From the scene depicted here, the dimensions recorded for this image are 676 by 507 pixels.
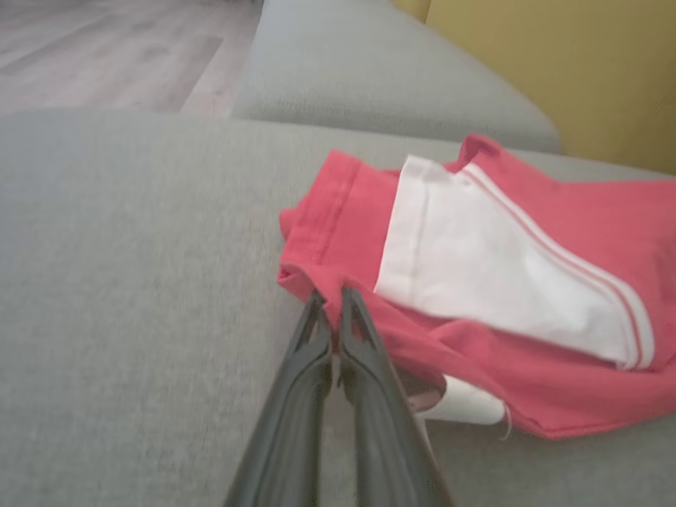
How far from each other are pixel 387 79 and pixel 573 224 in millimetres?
436

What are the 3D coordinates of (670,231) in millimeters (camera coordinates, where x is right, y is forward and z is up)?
(194, 196, 13)

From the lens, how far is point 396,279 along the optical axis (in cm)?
14.9

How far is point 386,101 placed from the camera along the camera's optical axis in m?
0.526

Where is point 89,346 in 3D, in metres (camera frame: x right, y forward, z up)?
(-0.102, 0.137, -0.038)

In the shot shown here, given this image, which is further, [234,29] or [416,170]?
[234,29]

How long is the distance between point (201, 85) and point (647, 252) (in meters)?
1.569

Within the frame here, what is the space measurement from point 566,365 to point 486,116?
0.513 metres

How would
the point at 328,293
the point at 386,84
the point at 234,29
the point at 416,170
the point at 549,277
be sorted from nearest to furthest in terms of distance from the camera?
the point at 328,293 → the point at 549,277 → the point at 416,170 → the point at 386,84 → the point at 234,29

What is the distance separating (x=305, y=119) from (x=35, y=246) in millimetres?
398

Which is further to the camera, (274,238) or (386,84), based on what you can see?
(386,84)

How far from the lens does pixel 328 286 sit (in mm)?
104

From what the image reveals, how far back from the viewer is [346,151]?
29.9 cm

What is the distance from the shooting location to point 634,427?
145 millimetres

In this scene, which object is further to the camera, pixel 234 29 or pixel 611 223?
pixel 234 29

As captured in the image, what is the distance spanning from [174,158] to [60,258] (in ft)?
0.376

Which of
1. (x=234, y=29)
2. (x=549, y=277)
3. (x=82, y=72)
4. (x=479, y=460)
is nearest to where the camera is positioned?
(x=479, y=460)

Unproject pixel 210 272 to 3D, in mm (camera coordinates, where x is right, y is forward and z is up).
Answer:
(-64, 172, -10)

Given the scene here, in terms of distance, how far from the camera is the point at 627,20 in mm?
539

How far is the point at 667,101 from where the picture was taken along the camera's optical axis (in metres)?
0.498

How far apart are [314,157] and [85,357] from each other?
0.208 meters

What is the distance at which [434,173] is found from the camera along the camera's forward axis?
0.193m

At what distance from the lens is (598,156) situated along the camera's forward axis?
0.590 metres
